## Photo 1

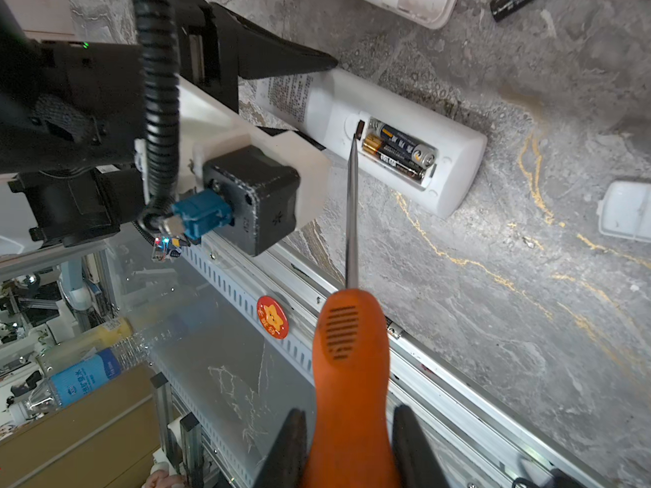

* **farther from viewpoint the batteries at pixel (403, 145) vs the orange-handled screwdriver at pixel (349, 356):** batteries
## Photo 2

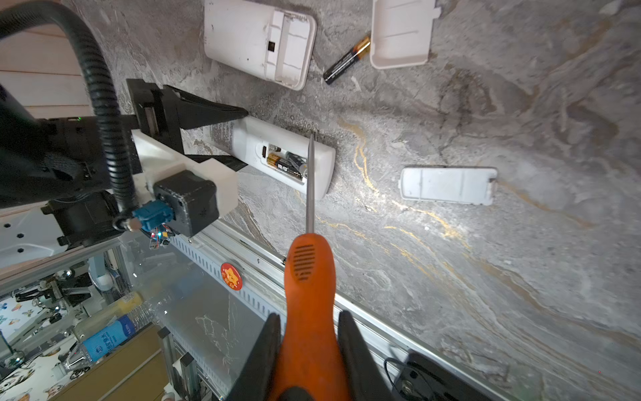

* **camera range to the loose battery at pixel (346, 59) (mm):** 172
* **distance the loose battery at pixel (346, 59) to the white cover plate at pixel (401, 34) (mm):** 40
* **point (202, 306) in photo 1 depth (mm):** 510
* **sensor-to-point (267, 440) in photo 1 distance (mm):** 501
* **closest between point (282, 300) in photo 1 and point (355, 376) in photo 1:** point (355, 376) in photo 1
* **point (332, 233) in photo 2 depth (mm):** 242
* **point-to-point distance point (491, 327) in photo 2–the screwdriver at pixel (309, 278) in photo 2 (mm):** 192
